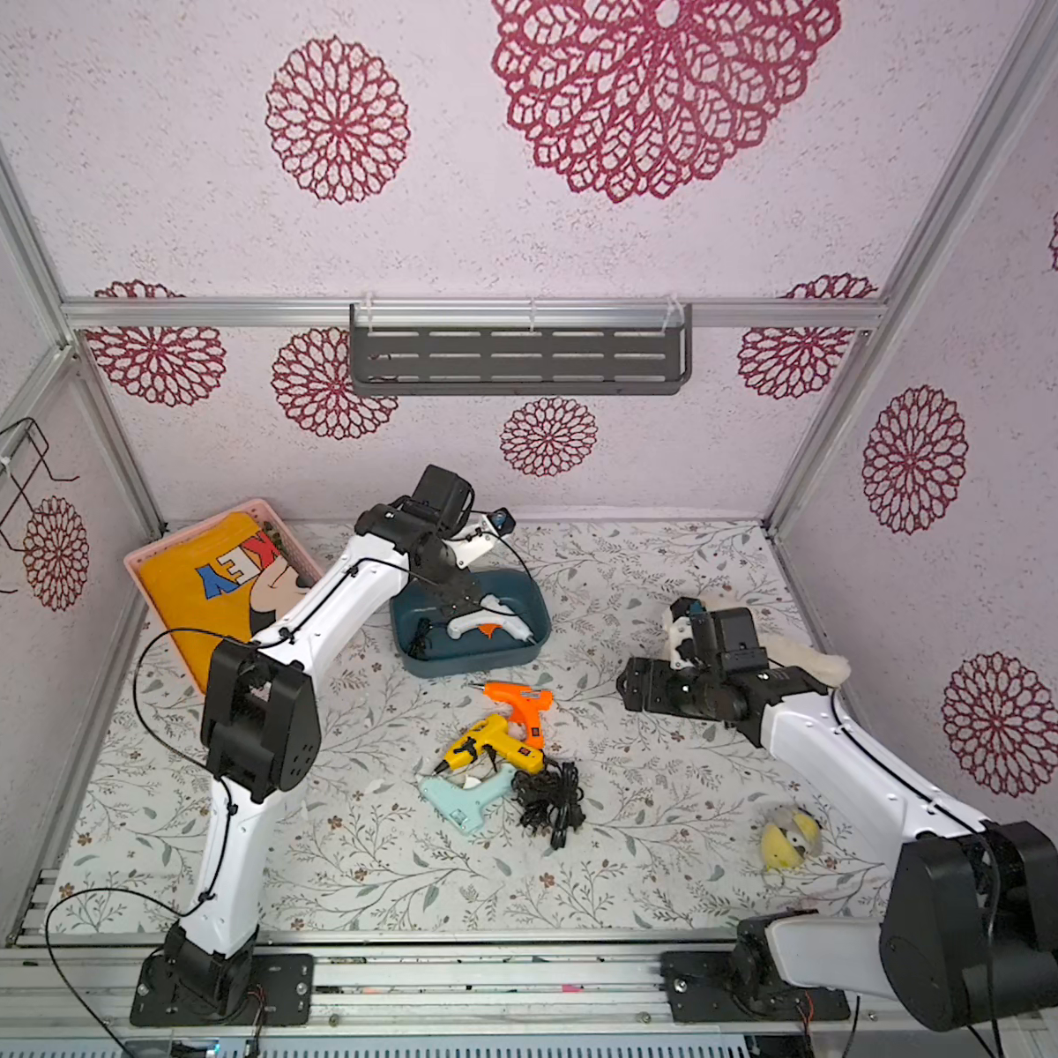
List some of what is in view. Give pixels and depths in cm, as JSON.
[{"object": "black cord of white gun", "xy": [418, 651], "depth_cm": 102.6}, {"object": "orange hot glue gun", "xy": [526, 704], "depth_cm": 97.9}, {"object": "mint green hot glue gun", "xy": [463, 806], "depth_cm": 87.8}, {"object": "black bundled power cords", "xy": [550, 800], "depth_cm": 87.4}, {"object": "yellow hot glue gun", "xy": [491, 734], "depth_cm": 94.0}]
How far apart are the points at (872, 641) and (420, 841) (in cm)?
76.0
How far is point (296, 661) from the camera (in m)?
0.561
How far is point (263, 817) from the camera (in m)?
0.591
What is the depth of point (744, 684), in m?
0.627
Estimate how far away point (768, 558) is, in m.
1.194
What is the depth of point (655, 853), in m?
0.857
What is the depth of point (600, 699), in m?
1.008
